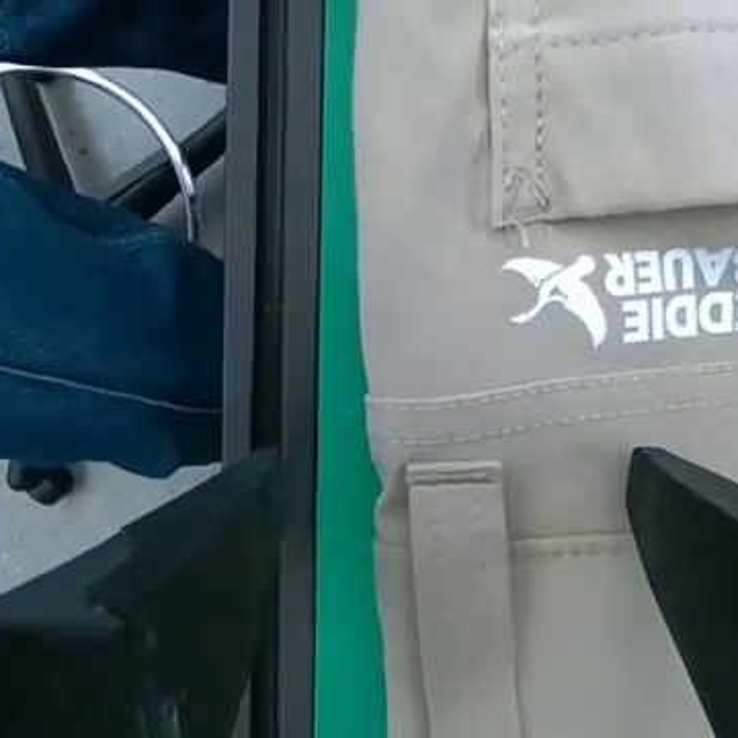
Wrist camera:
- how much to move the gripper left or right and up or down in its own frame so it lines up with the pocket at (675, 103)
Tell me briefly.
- Shift 3.4 cm right and 5.9 cm up.
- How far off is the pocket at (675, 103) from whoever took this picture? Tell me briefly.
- The camera is 11.0 cm from the pocket at (675, 103).
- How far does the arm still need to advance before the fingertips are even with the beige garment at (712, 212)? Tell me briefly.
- About 1.9 cm, forward only.
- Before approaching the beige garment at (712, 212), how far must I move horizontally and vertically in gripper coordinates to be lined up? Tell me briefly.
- You'd move 4.2 cm right and 4.1 cm up.
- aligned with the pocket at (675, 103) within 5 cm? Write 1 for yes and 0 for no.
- 0
